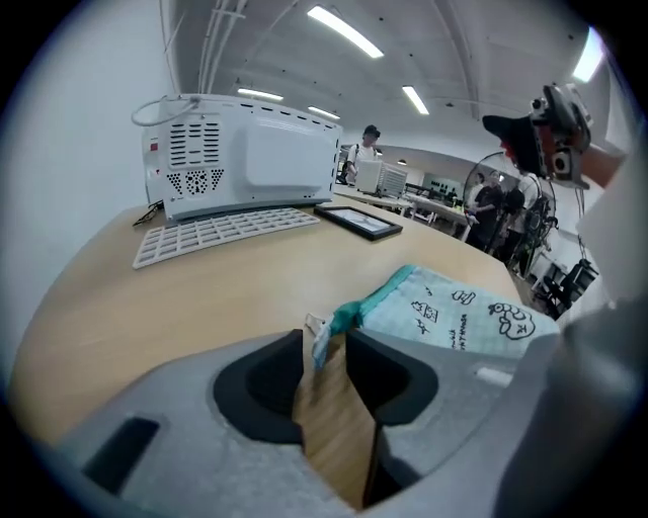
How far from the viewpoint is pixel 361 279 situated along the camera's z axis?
197 millimetres

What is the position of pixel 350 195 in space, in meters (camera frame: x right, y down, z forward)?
(0.175, -0.394, 0.968)

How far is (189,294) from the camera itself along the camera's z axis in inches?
5.12

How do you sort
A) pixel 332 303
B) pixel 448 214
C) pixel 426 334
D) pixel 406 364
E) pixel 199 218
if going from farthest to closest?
pixel 448 214 > pixel 199 218 > pixel 332 303 > pixel 426 334 > pixel 406 364

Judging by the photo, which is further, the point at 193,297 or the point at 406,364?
the point at 193,297

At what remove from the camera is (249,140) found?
0.803ft

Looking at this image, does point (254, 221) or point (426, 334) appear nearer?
point (426, 334)

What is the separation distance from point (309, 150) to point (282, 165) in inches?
3.42

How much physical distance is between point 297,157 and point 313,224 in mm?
172

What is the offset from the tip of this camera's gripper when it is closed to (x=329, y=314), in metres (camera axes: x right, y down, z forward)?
(-0.003, 0.004, 0.032)

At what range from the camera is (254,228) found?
283 millimetres

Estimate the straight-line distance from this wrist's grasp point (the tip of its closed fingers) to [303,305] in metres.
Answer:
0.048

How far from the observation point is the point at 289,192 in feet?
1.270

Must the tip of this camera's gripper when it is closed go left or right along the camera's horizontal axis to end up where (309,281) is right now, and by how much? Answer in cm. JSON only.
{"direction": "left", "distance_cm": 2.6}

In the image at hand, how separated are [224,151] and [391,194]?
53.40 inches

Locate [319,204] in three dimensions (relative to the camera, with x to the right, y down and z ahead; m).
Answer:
(-0.017, -0.178, 0.526)

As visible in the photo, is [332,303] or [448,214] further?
[448,214]

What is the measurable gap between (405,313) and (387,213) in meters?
0.547

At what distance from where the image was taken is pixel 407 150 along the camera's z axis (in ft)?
13.637

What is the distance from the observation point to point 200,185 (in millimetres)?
247

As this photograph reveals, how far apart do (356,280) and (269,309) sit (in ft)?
0.363

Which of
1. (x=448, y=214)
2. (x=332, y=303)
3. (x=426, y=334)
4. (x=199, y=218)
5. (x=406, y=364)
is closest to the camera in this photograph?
(x=406, y=364)

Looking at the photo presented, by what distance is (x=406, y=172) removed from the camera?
1246mm

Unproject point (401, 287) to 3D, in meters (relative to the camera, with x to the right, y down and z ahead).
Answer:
(0.087, 0.037, 0.160)

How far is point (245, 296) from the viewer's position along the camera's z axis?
0.145 metres

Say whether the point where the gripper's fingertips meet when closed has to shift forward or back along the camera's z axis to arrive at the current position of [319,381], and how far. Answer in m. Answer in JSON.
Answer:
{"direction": "back", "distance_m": 0.020}

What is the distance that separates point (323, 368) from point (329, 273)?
117 mm
